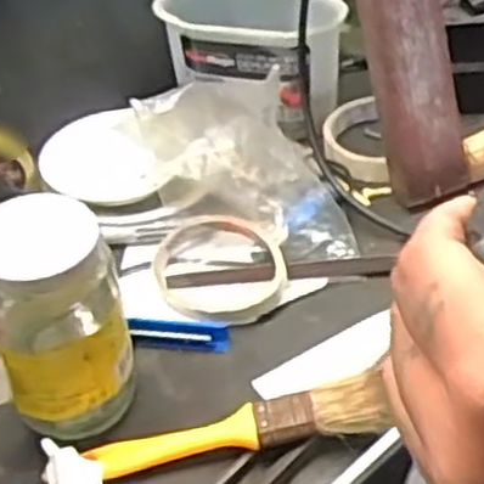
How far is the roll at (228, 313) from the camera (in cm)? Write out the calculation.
Opposite edges: (152, 270), (288, 270)
Real size ≈ 9.0 cm
Size in the image = 288 - 152 = 136 px
Focal length ≈ 900 px
Depth = focal length × real size / size in the image = 900 × 9.0 / 136 = 59.6 cm
